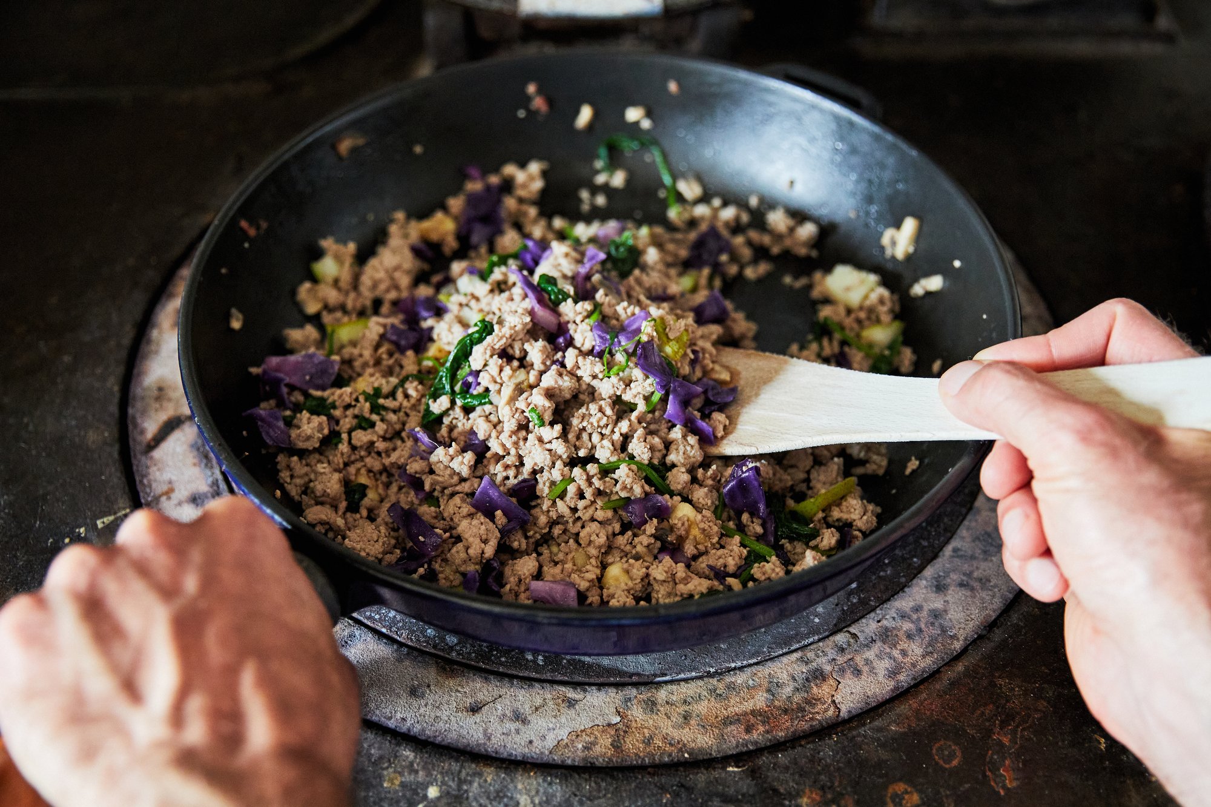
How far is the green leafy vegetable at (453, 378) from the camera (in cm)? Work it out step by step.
Edges: (481, 319), (433, 420)
Real size ~ 4.3 cm
Apparent size = sqrt((481 - 433)**2 + (420 - 319)**2) = 112 px
Focal length ~ 1130 px
Distance from the camera = focal length * real size / apparent size = 1130 * 4.3 / 112 = 43.4 cm
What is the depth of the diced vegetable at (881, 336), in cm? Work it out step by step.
Edges: (861, 342), (903, 323)
Real size ~ 2.0 cm
Apparent size = sqrt((903 - 861)**2 + (342 - 323)**2) = 46 px
Distance from the camera = focal length * real size / apparent size = 1130 * 2.0 / 46 = 49.1 cm
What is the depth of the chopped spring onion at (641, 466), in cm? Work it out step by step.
Edges: (599, 464), (672, 490)
Real size ~ 2.9 cm
Apparent size = sqrt((672 - 599)**2 + (490 - 464)**2) = 77 px
Distance from the camera = focal length * real size / apparent size = 1130 * 2.9 / 77 = 42.6 cm
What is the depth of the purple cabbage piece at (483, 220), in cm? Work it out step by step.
Edges: (481, 189), (480, 245)
Real size ~ 2.6 cm
Apparent size = sqrt((481 - 480)**2 + (245 - 189)**2) = 56 px
Distance from the camera = focal length * real size / apparent size = 1130 * 2.6 / 56 = 52.5 cm
